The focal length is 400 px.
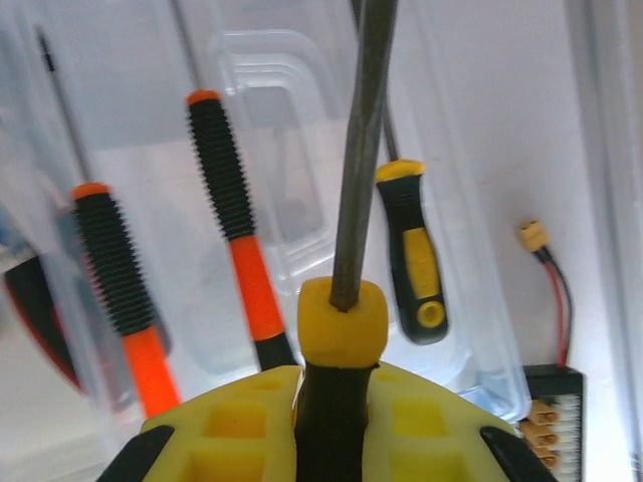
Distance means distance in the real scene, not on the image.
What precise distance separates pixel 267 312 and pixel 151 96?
0.17 metres

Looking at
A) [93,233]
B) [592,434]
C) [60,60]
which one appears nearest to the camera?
[93,233]

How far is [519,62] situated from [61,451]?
0.37m

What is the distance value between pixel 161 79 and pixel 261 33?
0.213 ft

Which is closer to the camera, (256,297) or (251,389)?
(251,389)

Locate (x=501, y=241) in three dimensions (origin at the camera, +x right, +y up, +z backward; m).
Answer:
(0.120, 0.000, -0.259)

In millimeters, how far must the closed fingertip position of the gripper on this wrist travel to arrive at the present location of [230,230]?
55

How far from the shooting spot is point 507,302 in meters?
0.26

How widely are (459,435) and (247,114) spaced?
8.34 inches

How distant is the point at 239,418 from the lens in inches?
2.82

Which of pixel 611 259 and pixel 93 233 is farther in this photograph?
pixel 611 259

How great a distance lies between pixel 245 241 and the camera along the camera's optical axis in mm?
122

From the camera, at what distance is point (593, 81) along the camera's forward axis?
0.28m

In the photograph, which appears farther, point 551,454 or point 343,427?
point 551,454

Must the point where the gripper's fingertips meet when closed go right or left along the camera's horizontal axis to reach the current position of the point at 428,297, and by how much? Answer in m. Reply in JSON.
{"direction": "right", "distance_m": 0.034}

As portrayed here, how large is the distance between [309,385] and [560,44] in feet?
0.97

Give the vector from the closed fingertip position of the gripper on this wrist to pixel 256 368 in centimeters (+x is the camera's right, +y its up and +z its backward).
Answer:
(-4.0, -4.4, -14.7)

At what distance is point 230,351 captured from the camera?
0.782 feet

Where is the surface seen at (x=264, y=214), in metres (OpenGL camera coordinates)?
(-0.033, 0.016, -0.237)

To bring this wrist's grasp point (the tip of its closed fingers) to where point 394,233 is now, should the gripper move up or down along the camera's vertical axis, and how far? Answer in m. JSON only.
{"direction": "up", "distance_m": 0.036}

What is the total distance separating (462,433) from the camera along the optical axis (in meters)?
0.06

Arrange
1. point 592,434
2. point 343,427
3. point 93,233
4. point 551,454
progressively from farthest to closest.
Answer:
1. point 592,434
2. point 551,454
3. point 93,233
4. point 343,427

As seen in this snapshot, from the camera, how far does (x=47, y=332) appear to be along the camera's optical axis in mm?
140

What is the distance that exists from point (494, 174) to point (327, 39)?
0.448ft

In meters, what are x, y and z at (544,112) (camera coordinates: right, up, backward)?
(0.149, 0.085, -0.260)

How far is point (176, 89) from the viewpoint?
0.23 metres

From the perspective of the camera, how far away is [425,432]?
0.07m
